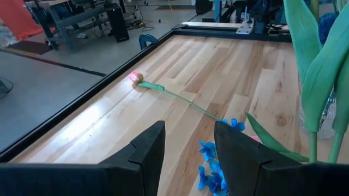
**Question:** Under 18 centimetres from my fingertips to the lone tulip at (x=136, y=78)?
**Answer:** no

